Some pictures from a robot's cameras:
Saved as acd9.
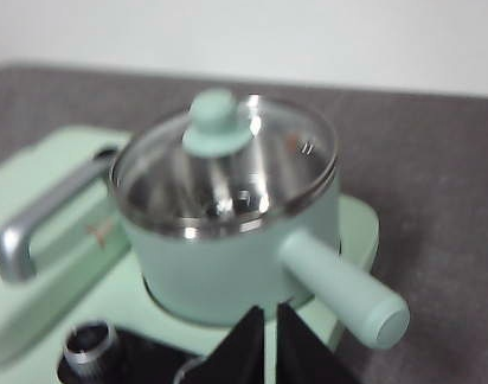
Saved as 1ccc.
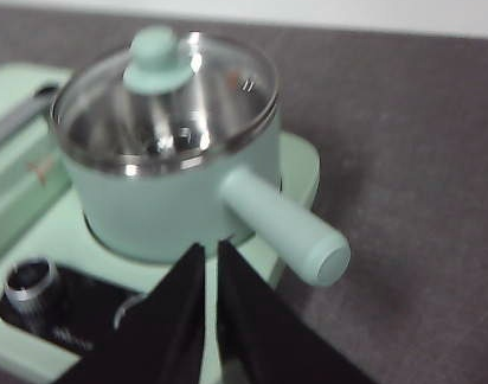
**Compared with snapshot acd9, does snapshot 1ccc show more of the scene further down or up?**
down

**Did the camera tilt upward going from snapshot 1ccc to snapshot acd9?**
yes

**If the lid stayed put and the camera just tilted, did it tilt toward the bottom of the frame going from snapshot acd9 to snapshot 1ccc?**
yes

